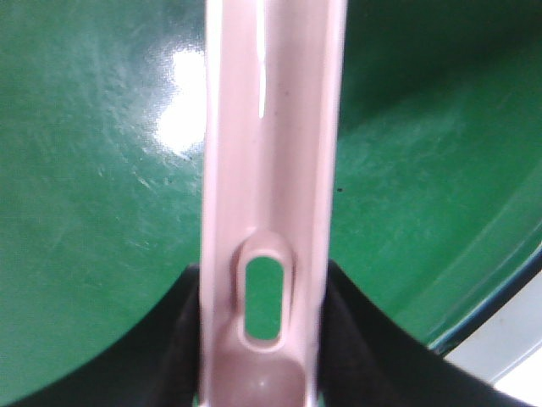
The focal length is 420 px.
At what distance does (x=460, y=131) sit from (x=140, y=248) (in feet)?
0.58

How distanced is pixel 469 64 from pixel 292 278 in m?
0.12

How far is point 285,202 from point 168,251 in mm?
141

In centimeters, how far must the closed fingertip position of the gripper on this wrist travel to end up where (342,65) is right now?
10.6

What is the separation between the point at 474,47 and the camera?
168 mm

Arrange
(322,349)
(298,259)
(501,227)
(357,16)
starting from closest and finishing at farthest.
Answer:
(322,349), (298,259), (357,16), (501,227)

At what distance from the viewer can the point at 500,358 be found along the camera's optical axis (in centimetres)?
21.7

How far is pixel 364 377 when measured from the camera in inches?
2.57

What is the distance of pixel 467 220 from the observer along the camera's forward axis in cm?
20.8

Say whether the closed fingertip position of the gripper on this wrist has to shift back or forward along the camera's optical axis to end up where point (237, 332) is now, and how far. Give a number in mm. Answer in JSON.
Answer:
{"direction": "back", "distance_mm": 41}

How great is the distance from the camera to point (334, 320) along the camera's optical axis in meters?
0.09

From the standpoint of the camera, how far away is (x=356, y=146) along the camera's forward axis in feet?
0.64

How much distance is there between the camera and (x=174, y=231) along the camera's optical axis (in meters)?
0.23

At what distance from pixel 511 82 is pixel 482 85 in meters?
0.01

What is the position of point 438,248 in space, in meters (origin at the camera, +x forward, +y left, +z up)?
(0.218, -0.093, -0.032)

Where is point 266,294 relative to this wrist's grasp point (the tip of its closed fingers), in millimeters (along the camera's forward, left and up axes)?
(114, -3, -31)

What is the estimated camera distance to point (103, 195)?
0.22 metres

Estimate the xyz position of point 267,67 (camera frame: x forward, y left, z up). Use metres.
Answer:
(0.113, -0.002, 0.032)

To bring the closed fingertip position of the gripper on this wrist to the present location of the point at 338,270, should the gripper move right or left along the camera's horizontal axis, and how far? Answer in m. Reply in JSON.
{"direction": "right", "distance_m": 0.020}

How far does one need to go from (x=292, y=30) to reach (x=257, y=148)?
0.107 ft

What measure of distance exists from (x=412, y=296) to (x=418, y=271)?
0.061 ft

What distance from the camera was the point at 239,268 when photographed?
11.1 centimetres

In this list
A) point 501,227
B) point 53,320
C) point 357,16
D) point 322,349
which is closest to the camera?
point 322,349

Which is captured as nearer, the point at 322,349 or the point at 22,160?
the point at 322,349

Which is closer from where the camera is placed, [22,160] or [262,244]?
[262,244]

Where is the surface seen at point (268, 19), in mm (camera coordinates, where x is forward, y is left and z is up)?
(109, -2, 44)
